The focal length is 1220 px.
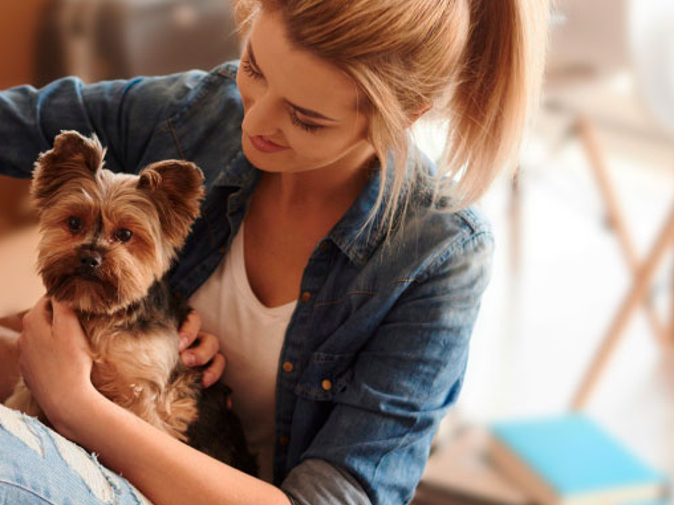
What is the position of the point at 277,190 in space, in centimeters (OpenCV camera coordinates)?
(-7, -8, 152)

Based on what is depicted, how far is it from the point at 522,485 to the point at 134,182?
1.57 metres

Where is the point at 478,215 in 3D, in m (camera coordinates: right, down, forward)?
(0.16, -0.04, 1.41)

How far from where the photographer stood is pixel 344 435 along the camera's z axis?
4.38ft

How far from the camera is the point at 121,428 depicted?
1287 millimetres

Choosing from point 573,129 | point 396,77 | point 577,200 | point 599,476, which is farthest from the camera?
point 577,200

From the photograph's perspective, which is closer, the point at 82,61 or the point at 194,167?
the point at 194,167

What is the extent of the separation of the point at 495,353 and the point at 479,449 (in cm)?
83

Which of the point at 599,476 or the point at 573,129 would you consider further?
the point at 573,129

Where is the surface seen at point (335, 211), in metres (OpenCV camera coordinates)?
(0.00, -0.05, 1.47)

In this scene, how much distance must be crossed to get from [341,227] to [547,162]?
2548 millimetres

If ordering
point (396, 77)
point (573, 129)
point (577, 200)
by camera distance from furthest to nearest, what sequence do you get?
point (577, 200) > point (573, 129) > point (396, 77)

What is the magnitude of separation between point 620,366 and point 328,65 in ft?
8.27

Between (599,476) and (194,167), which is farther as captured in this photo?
(599,476)

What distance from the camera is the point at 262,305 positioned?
1472 mm

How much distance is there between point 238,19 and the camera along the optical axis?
4.95 ft

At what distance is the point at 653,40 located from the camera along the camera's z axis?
3207 mm

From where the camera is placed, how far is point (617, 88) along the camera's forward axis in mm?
4001

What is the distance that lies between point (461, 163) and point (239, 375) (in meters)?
0.38

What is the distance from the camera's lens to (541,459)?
2.71 metres

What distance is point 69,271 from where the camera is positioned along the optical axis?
1.43 m

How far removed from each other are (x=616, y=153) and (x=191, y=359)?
13.0ft

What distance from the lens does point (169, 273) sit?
5.06 feet
